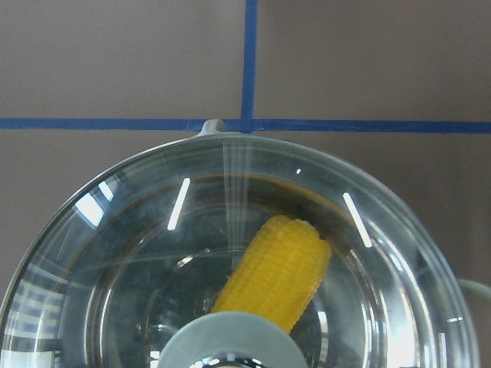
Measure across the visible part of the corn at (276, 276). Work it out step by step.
Real size ≈ 4.9 cm
Endpoints: (243, 256), (310, 298)
Size in pixels = √((310 − 243)² + (298 − 256)²) = 79 px
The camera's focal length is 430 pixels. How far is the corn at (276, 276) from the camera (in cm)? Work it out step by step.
Depth = focal length × real size / size in pixels = 430 × 4.9 / 79 = 26.7 cm
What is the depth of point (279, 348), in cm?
17.7
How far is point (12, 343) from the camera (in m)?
0.22
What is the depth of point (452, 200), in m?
0.35
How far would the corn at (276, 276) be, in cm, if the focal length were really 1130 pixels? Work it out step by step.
Depth = focal length × real size / size in pixels = 1130 × 4.9 / 79 = 70.1 cm
